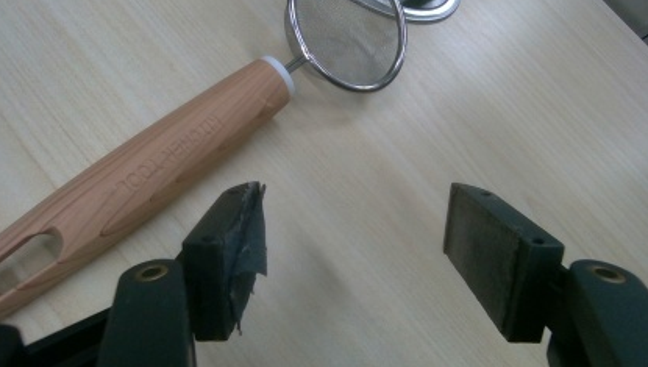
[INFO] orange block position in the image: No orange block in this image
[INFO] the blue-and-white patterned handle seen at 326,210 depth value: No blue-and-white patterned handle in this image
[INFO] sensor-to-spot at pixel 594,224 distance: 24.0 centimetres
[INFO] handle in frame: Y
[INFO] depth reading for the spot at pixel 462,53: 24.5 centimetres
